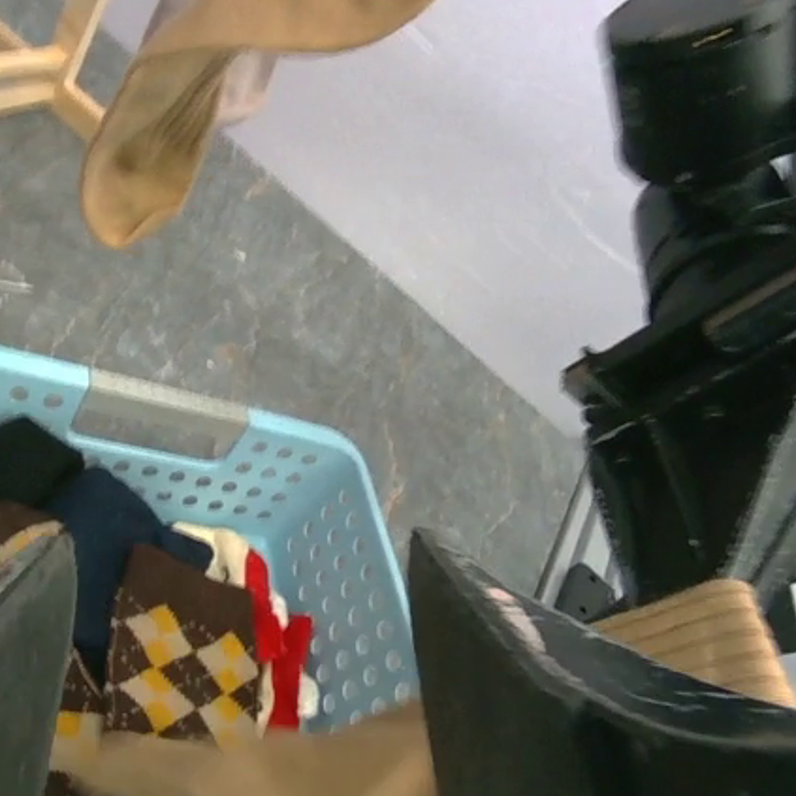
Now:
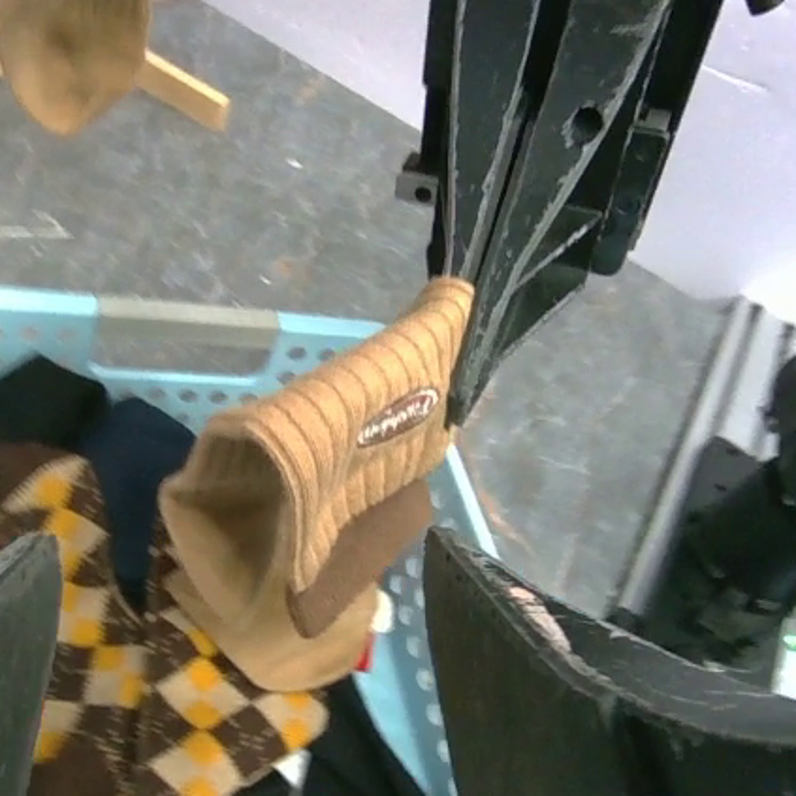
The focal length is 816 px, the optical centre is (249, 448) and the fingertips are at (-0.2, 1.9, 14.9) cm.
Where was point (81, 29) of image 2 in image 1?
[143, 154]
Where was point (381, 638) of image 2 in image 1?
[305, 724]
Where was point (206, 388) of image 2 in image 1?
[168, 467]
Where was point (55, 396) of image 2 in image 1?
[37, 459]
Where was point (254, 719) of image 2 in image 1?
out of view
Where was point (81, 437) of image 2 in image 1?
[55, 502]
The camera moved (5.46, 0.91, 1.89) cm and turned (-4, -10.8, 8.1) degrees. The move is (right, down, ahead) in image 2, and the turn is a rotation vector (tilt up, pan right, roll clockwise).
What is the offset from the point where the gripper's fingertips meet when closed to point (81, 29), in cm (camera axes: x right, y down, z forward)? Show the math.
Match in image 1: (143, 154)
Lens distortion: small
Corrected for the turn = (143, 154) rotated by (4, 10.8, -8.1) degrees = (251, 99)
Shift in x = 251 − 81 = 170 px
Pixels from centre = 251 − 249 = 2 px
Depth = (focal length × move right − pixels from centre × move ahead) ÷ shift = (816 × 5.46 − 2 × 1.89) ÷ 170 = (4455.36 − 3.78) ÷ 170 = 4451.58 ÷ 170 = 26.2 cm
Right of the camera = (x − centre x) × depth ÷ focal length = (81 − 249) × 26.2 ÷ 816 = -5.4 cm
Down from the camera = (y − centre y) × depth ÷ focal length = (29 − 448) × 26.2 ÷ 816 = -13.5 cm
Offset = (right, down, depth) − fingertips = (-5.4, -13.5, 26.2) − (-0.2, 1.9, 14.9) = (-5.2, -15.4, 11.3) cm
Is that point where the fingertips would close? no
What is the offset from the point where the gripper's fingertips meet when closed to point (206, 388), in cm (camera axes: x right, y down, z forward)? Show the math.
Match in image 1: (168, 467)
Lens distortion: small
Corrected for the turn = (168, 467) rotated by (4, 10.8, -8.1) degrees = (321, 410)
Shift in x = 321 − 206 = 115 px
Pixels from centre = 321 − 249 = 72 px
Depth = (focal length × move right − pixels from centre × move ahead) ÷ shift = (816 × 5.46 − 72 × 1.89) ÷ 115 = (4455.36 − 136.08) ÷ 115 = 4319.28 ÷ 115 = 37.6 cm
Right of the camera = (x − centre x) × depth ÷ focal length = (206 − 249) × 37.6 ÷ 816 = -2.0 cm
Down from the camera = (y − centre y) × depth ÷ focal length = (388 − 448) × 37.6 ÷ 816 = -2.8 cm
Offset = (right, down, depth) − fingertips = (-2.0, -2.8, 37.6) − (-0.2, 1.9, 14.9) = (-1.8, -4.7, 22.7) cm
Is that point where the fingertips would close? no
